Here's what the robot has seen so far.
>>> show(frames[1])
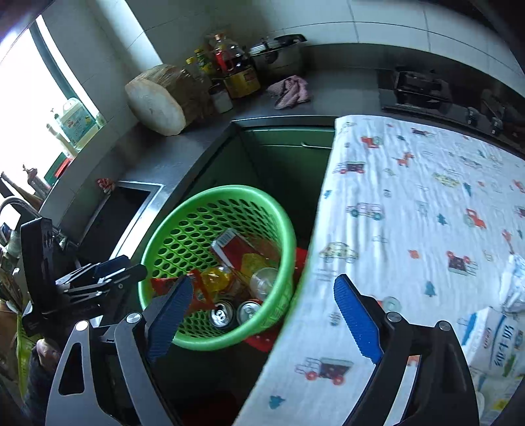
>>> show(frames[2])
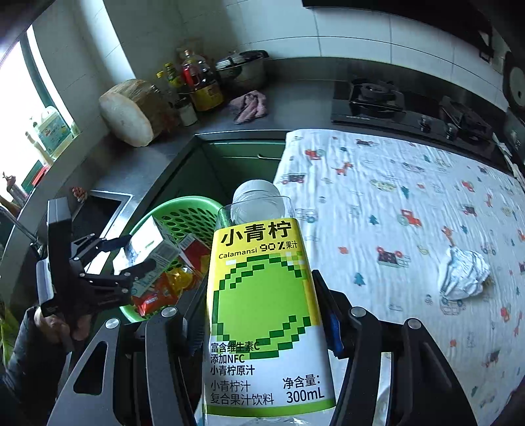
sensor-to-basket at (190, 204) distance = 39 cm.
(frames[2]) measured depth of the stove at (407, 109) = 49 cm.
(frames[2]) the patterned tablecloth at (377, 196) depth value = 30 cm.
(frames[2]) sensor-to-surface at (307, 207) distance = 32 cm.
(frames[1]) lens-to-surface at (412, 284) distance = 17 cm.
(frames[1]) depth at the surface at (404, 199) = 23 cm.
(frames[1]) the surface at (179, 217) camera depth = 36 cm.
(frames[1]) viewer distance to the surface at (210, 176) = 56 cm.
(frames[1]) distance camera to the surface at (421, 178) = 24 cm.
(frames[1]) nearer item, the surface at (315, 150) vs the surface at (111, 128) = The surface at (315, 150).
